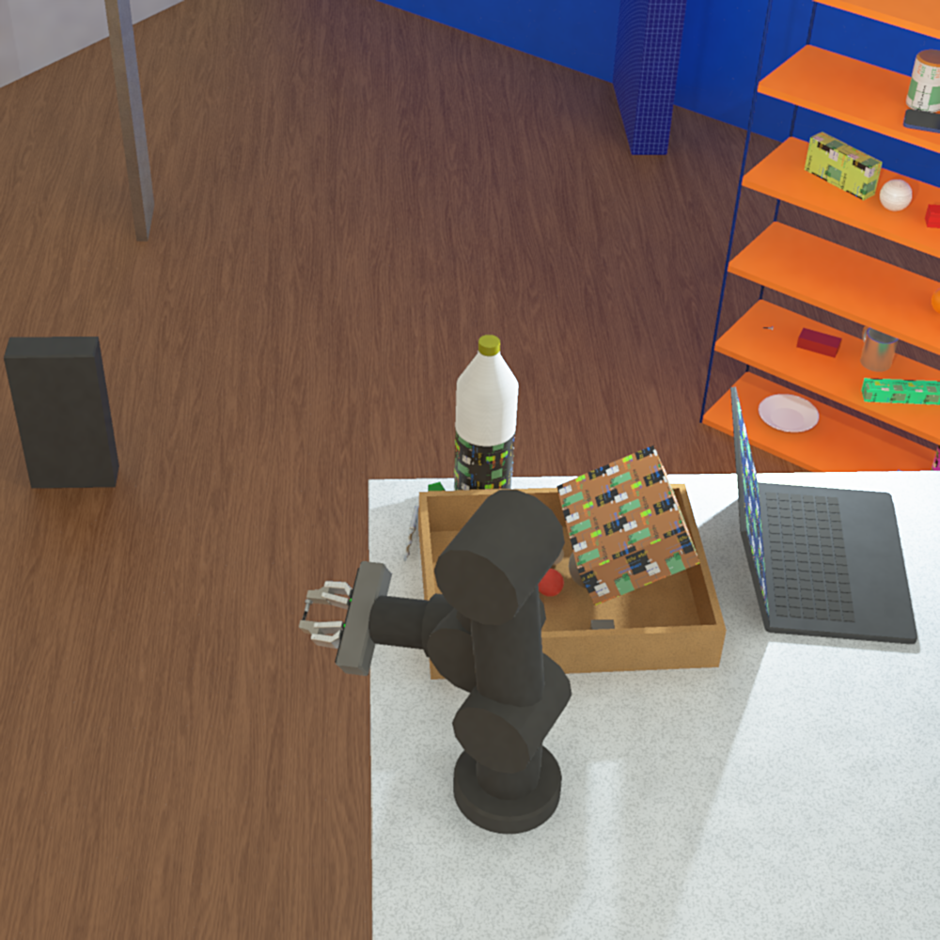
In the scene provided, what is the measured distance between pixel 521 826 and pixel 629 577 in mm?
372

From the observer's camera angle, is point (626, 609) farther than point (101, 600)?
No

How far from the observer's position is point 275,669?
126.94 inches

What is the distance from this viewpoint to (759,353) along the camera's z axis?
3.695 m

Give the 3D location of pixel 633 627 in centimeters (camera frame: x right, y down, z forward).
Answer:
(23.1, 22.3, 219.0)

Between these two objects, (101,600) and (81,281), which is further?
(81,281)

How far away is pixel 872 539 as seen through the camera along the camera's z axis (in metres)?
2.328

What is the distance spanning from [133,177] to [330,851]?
216.7cm

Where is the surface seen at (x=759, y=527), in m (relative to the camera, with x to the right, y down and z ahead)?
(0.431, 0.086, 2.298)

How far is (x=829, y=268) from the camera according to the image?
357.0 cm

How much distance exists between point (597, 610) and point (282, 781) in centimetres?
104.8

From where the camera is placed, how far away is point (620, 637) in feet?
6.840

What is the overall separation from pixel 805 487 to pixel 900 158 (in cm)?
265.0

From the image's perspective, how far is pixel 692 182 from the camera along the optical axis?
15.599 feet

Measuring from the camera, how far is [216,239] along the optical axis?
14.570 feet

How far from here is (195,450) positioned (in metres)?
3.741

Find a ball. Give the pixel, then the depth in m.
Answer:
(551, 583), 2.204 m

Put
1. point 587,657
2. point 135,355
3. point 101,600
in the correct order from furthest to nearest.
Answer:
point 135,355
point 101,600
point 587,657
